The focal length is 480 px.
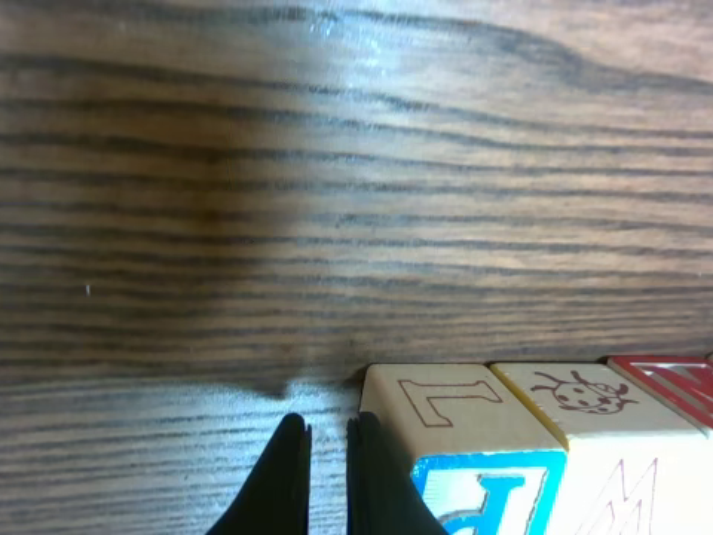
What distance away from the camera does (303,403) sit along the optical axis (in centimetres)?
10.7

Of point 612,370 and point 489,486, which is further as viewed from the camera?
point 612,370

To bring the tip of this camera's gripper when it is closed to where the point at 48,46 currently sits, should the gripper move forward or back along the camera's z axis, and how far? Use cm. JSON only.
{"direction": "back", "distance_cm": 2.1}

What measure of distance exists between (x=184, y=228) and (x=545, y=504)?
0.08 m

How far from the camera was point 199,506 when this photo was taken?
0.358 ft

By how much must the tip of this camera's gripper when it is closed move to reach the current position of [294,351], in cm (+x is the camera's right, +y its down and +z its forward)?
(-0.5, -1.6, 0.7)

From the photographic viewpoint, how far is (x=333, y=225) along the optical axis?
9.5cm

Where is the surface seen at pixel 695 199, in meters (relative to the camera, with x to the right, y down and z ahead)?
(0.076, -0.015, 0.113)

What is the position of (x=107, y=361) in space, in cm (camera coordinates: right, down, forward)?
(-5.0, 1.9, 9.3)

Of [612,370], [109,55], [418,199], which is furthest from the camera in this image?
[612,370]

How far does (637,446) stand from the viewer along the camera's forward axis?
0.299 ft

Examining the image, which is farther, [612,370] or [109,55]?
[612,370]

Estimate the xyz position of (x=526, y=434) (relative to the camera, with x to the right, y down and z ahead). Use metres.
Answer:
(0.031, 0.031, 0.090)

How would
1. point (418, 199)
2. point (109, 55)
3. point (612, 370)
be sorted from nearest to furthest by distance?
1. point (109, 55)
2. point (418, 199)
3. point (612, 370)

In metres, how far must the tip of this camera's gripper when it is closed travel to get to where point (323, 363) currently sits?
0.02

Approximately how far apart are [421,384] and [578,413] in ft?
0.10

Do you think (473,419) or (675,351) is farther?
(675,351)

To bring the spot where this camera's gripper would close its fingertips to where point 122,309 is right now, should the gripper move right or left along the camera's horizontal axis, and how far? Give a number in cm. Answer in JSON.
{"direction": "left", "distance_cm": 3.8}

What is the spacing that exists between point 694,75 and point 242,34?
9.1 centimetres

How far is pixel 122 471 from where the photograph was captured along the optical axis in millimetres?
101

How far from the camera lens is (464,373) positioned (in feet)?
0.36

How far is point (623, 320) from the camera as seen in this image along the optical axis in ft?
0.39

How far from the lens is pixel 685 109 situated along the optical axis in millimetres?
105

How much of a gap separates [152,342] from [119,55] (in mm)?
53

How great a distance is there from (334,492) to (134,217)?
3.13 inches

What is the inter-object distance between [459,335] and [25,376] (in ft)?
0.30

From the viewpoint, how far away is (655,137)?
4.15 inches
